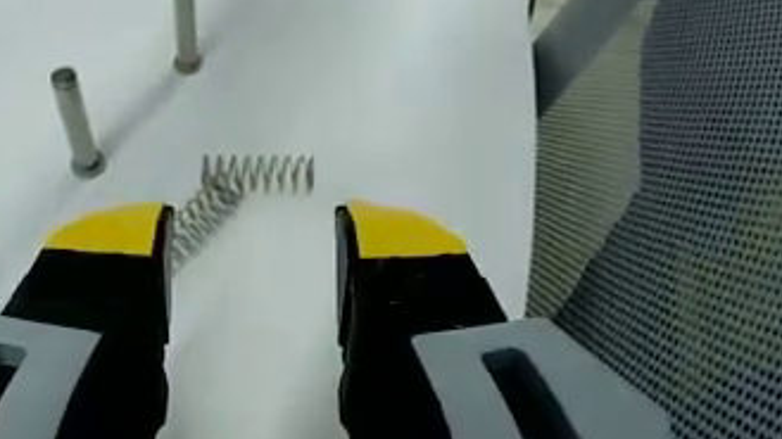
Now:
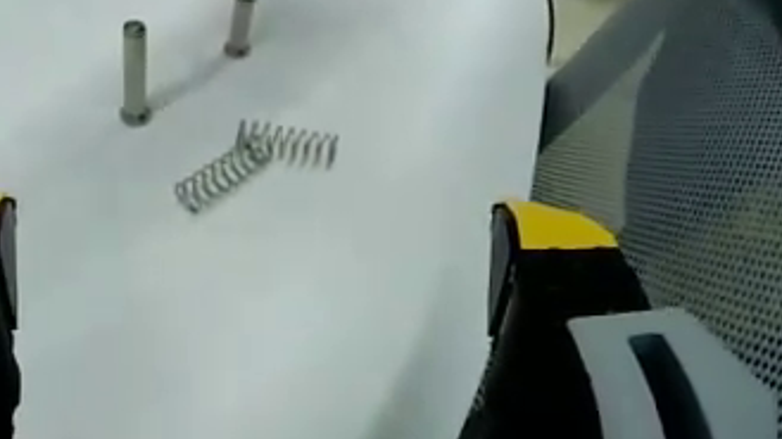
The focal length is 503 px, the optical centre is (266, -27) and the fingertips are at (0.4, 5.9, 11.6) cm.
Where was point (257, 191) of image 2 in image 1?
[232, 237]
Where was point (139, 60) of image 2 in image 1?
[77, 110]
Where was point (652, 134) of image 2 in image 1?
[662, 101]
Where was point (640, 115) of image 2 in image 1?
[645, 78]
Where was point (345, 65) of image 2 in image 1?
[309, 63]
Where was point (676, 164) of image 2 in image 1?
[697, 142]
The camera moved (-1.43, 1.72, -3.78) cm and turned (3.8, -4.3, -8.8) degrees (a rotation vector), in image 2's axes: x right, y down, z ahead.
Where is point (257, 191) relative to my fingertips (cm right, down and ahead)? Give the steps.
Match in image 1: (232, 237)
Lens distortion: too large to triangulate
Depth by eye ≈ 22.5 cm
Right of the camera ≈ -0.4 cm
Down from the camera ≈ 10.4 cm
From the fingertips = (right, down, depth) - fingertips = (-0.4, 10.4, 22.5) - (0.4, 5.9, 11.6) = (-0.8, 4.5, 10.9) cm
Would the fingertips close on that exact spot? no
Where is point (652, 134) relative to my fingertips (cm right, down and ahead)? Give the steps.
Match in image 1: (662, 101)
Lens distortion: too large to triangulate
Depth by eye ≈ 20.0 cm
Right of the camera ≈ 20.7 cm
Down from the camera ≈ 8.6 cm
From the fingertips = (right, down, depth) - fingertips = (20.7, 8.6, 20.0) - (0.4, 5.9, 11.6) = (20.3, 2.7, 8.4) cm
Would the fingertips close on that exact spot? no
